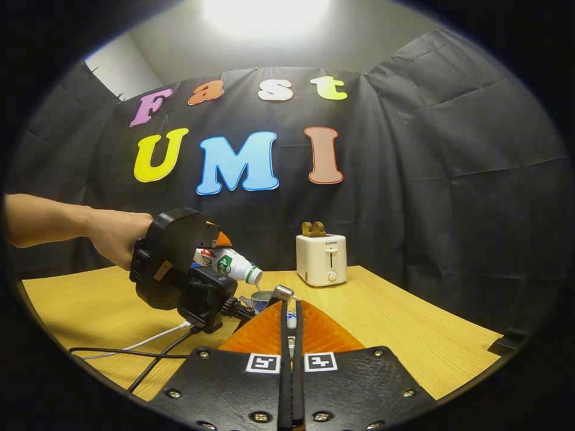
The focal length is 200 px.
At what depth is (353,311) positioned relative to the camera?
324 millimetres

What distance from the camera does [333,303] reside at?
387 mm

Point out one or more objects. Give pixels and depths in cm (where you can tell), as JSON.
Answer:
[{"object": "tilted bottle", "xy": [230, 263]}, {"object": "cream toaster", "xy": [321, 258], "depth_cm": 51.4}, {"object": "wooden table", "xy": [411, 335], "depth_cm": 18.5}, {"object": "teapot lid", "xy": [283, 293]}]

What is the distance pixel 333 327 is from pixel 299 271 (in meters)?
0.573

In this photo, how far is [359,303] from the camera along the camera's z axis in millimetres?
363

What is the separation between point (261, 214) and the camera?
30.33 inches

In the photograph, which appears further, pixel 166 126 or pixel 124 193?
pixel 166 126

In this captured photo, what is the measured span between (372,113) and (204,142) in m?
0.863

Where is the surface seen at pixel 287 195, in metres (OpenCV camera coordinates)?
(0.001, -0.094, 0.782)

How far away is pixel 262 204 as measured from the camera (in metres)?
0.772

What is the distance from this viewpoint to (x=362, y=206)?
2.573 ft

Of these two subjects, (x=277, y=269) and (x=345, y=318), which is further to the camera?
(x=277, y=269)

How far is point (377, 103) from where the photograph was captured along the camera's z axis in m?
0.781

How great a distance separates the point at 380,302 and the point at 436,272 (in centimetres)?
33.9

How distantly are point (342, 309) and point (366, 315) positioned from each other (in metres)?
0.062

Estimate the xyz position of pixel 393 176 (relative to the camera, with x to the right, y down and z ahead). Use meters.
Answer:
(0.451, -0.189, 0.705)

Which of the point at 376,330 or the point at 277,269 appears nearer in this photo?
the point at 376,330

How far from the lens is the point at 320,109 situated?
842 millimetres
